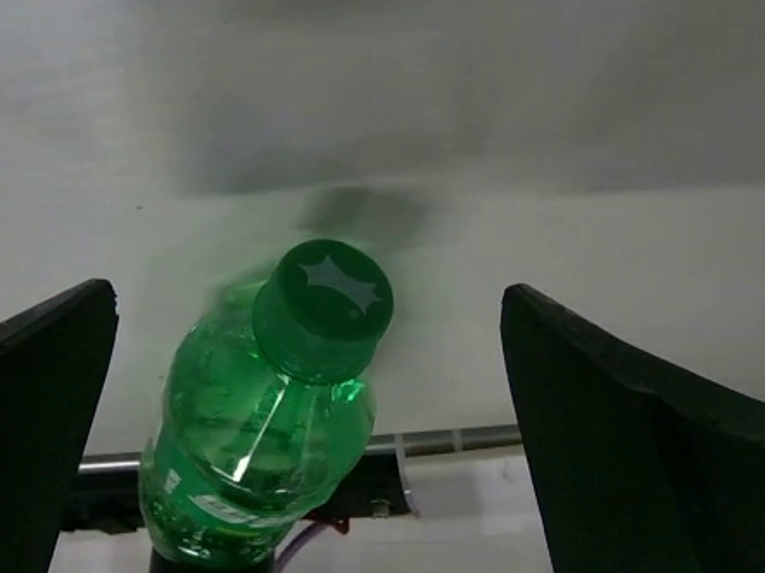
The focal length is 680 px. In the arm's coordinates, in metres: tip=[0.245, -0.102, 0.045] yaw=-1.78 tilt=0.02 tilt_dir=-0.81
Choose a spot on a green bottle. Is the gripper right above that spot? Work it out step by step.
Green bottle: at (266, 439)
Spot straight below the gripper: (306, 244)
Offset right in the image: about -0.011 m
Offset up in the image: about -0.048 m
Image right, in the arm's axes = (cos(yaw), sin(yaw)) = (cos(-1.78), sin(-1.78)) = (-0.208, -0.978)
Image up, in the arm's axes = (-sin(yaw), cos(yaw)) = (0.978, -0.208)
Move = offset right * image right + offset up * image up = -0.011 * (-0.208, -0.978) + (-0.048) * (0.978, -0.208) = (-0.045, 0.021) m
Goal = tip + move = (0.245, -0.102) + (-0.045, 0.021) = (0.200, -0.081) m
Length of the move = sqrt((-0.045)^2 + 0.021^2) = 0.050 m
Lined up (within 0.02 m)? 0.050 >= 0.02, so no
